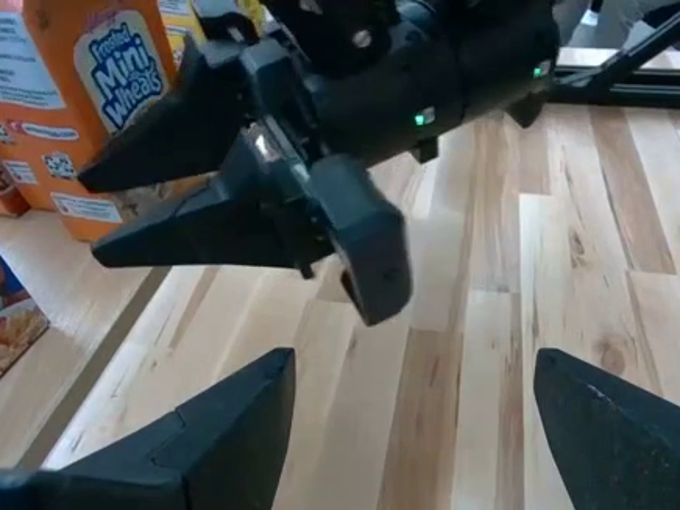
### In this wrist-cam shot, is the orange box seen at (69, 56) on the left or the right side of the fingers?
left

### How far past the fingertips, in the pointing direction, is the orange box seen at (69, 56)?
about 0.13 m

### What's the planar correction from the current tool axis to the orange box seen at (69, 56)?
left: 0.14 m, up: 0.07 m

